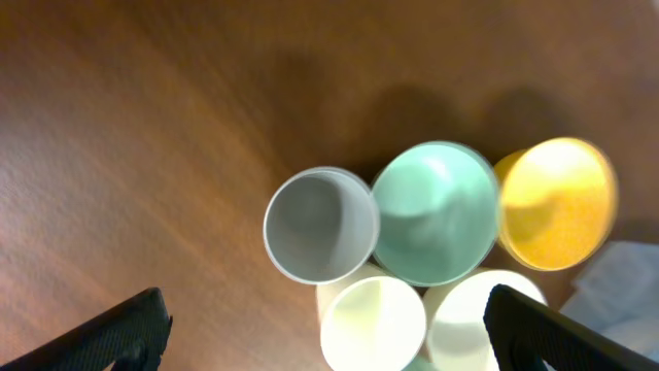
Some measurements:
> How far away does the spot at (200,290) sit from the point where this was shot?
28.9 cm
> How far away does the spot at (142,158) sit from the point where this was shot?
27.0 cm
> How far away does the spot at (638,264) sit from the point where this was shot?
37.4 cm
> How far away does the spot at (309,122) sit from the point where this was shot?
29.5 cm
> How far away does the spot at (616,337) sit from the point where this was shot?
37.5 cm
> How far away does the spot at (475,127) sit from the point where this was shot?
32.7 cm
